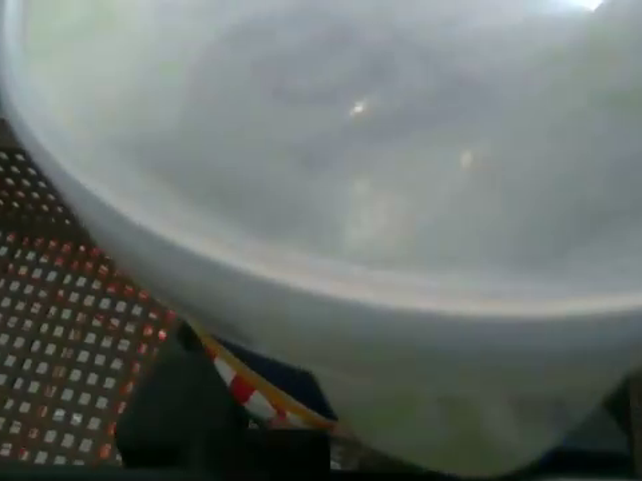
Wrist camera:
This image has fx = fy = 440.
The estimated depth of the surface at (103, 373) from the camera is twenty-five centimetres.
From where the picture was taken, the surface at (0, 307) is about twenty-seven centimetres away.
The camera sees the surface at (107, 410) at a depth of twenty-four centimetres.
From where the picture was taken, the surface at (78, 338) is about twenty-six centimetres away.
